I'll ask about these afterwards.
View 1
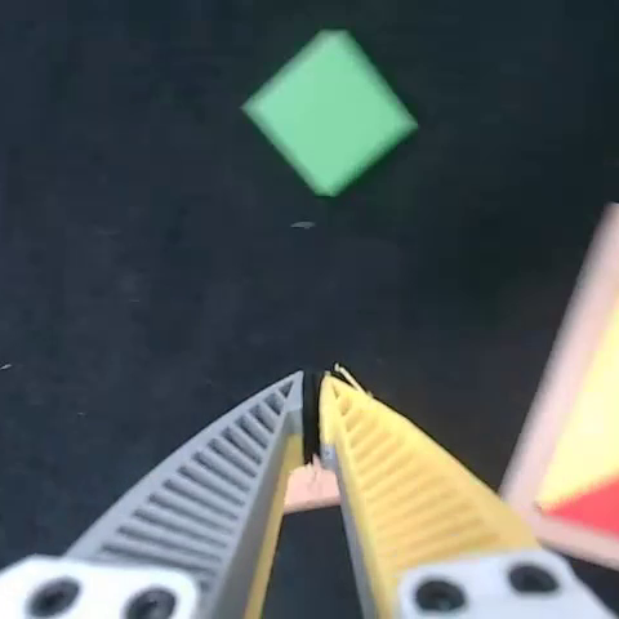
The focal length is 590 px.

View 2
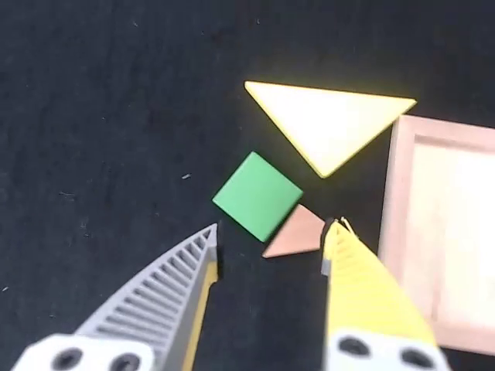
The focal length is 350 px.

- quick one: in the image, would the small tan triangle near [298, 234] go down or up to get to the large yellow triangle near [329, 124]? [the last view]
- up
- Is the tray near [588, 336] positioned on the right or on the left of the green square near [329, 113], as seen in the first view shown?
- right
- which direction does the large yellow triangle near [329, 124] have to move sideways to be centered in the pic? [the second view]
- left
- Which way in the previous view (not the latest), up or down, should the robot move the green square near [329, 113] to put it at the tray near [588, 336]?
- down
